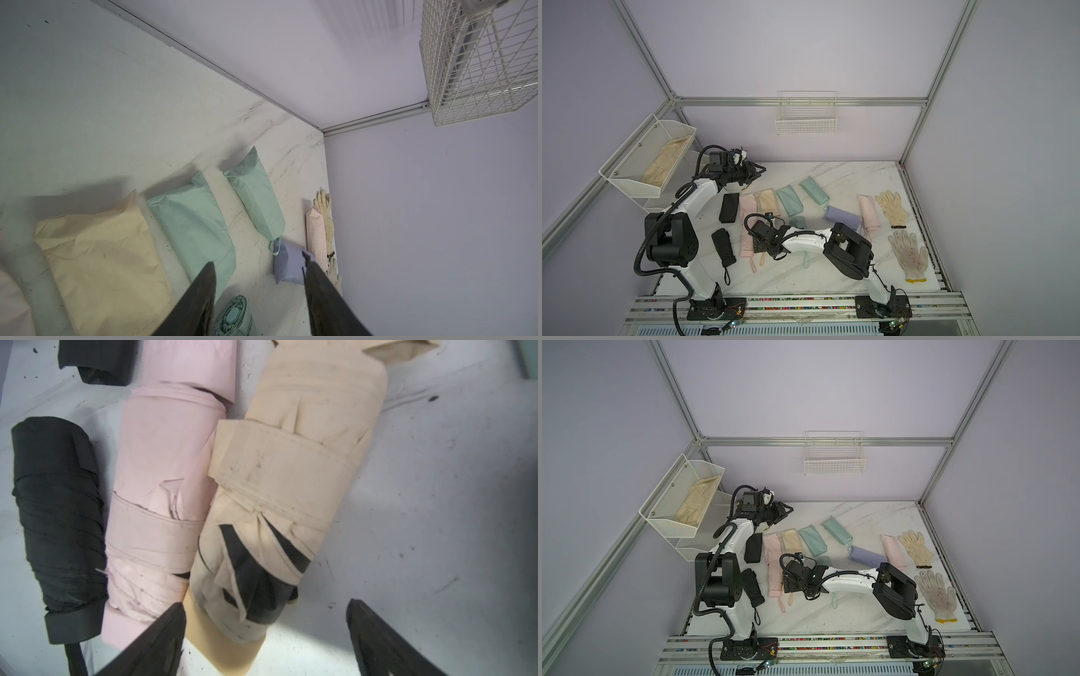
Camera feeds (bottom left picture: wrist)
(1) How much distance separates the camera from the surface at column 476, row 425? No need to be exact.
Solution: 0.09m
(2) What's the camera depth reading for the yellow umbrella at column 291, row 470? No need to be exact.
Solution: 0.08m
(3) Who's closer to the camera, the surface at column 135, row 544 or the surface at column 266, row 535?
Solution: the surface at column 266, row 535
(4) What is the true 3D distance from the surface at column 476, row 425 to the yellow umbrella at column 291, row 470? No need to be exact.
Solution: 0.10m
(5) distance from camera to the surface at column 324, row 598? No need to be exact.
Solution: 0.11m
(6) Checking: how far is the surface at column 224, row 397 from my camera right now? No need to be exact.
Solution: 0.12m
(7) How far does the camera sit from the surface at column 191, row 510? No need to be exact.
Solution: 0.10m
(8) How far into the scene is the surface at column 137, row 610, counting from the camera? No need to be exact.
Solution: 0.11m
